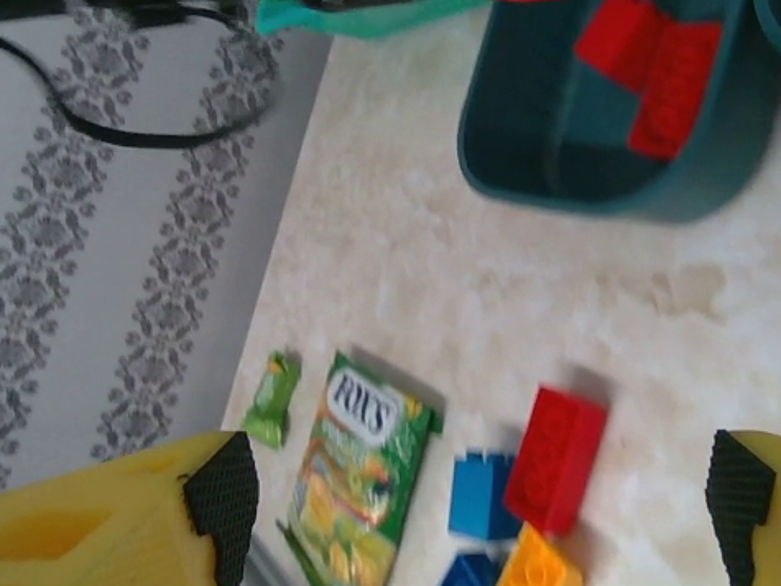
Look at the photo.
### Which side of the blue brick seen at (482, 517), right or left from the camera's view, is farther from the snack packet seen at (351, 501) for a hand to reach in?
Right

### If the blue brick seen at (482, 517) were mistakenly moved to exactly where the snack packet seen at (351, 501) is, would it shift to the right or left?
Left

